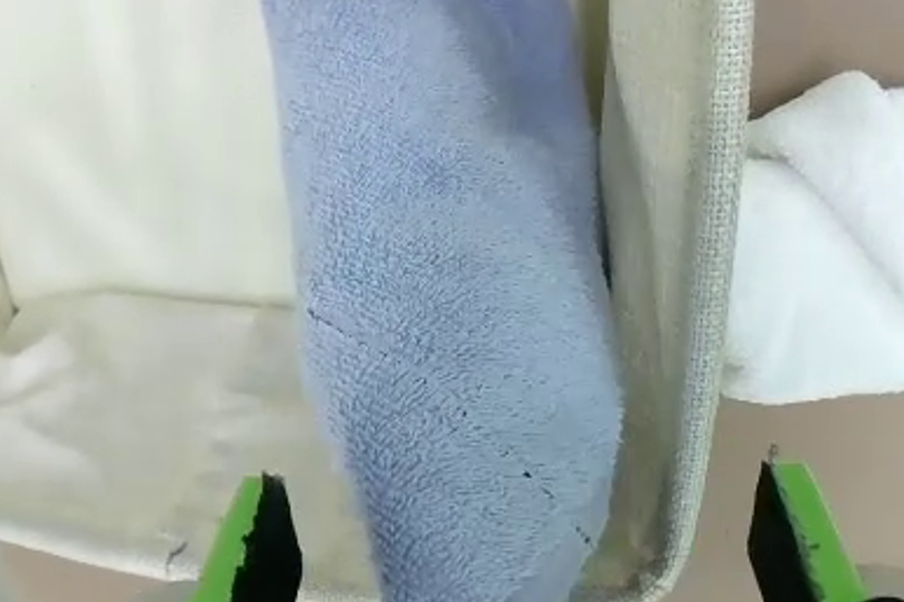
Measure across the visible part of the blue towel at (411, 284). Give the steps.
Physical size ≈ 6.8 cm
Edges: (301, 298), (601, 262)
Size in the image = √((601 - 301)² + (298 - 262)²) = 302 px
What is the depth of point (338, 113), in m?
0.19
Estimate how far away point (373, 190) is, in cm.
17.7
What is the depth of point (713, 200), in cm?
15.5
